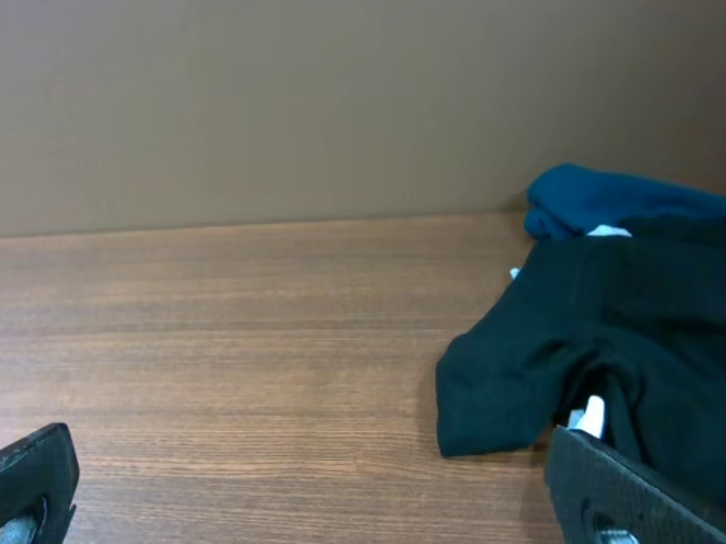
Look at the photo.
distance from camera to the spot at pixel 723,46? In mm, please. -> 527 mm
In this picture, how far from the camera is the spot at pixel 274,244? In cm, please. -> 56.7 cm
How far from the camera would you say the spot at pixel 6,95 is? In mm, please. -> 524 mm
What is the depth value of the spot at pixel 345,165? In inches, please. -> 23.1 in
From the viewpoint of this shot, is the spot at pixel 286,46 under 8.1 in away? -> Nope
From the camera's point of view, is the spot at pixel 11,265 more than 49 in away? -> Nope
